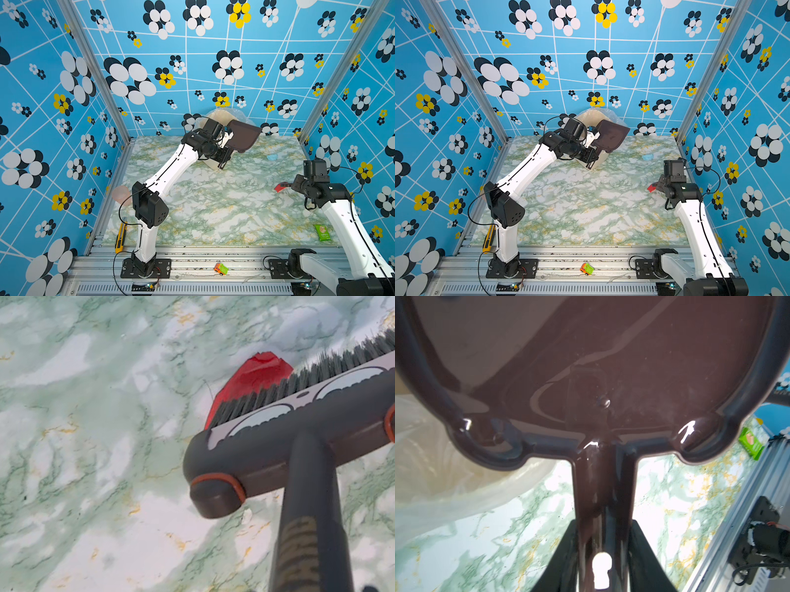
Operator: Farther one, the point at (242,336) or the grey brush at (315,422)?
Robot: point at (242,336)
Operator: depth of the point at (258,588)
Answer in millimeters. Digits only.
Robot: 292
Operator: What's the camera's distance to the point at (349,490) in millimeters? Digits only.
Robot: 282
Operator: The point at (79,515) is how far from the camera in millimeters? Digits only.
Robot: 332
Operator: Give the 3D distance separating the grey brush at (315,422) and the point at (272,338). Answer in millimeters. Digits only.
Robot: 173
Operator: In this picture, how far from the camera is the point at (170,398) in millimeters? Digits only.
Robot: 326
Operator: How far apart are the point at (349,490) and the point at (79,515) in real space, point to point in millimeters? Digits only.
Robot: 200
